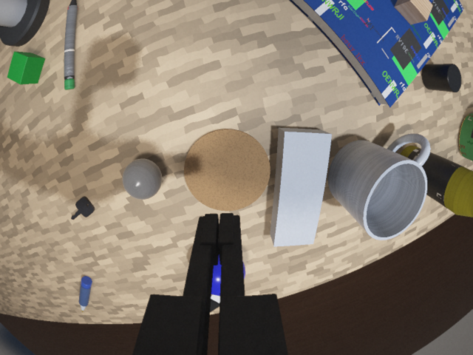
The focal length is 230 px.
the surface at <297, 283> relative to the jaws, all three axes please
100 millimeters to the right, 178 millimeters down and 99 millimeters forward, relative to the hand.

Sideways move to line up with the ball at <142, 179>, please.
Should be 72 millimeters to the left.

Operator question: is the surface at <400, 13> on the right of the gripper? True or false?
True

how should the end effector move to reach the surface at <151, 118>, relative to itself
The fingertips need to go 72 millimeters to the left, 50 millimeters up and 104 millimeters forward.

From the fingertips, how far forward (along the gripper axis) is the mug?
Estimated 77 millimeters.

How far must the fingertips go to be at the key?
Approximately 206 millimeters.

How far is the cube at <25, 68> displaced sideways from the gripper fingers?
215 millimeters to the left, more or less.

